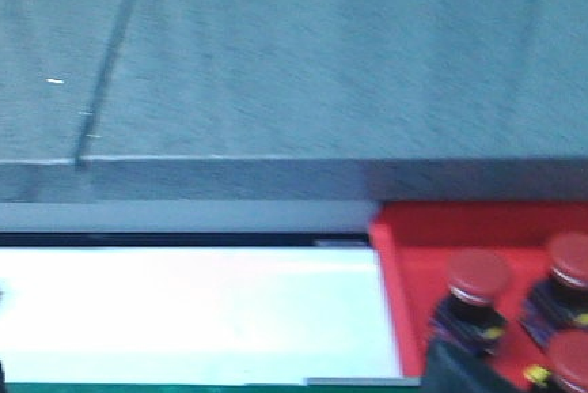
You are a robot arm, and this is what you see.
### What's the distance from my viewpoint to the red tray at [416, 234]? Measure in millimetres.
around 512 mm

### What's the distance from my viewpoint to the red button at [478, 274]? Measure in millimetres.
around 398 mm

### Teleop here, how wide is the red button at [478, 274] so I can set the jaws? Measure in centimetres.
around 3.4 cm

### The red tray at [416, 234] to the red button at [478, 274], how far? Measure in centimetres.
around 11.6 cm

